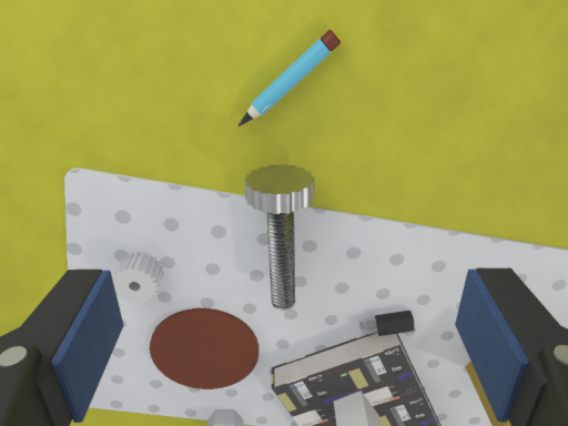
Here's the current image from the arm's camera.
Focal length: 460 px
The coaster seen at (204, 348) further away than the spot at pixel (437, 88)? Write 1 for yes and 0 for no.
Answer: 1
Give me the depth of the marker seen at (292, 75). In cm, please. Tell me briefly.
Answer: 29.8 centimeters, roughly.
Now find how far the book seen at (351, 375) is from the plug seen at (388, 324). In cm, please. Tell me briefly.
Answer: It comes to 5.9 centimeters.
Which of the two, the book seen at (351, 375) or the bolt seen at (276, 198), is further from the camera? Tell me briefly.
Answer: The book is further.
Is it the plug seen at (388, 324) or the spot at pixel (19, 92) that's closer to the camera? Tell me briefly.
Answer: The spot at pixel (19, 92) sits closer.
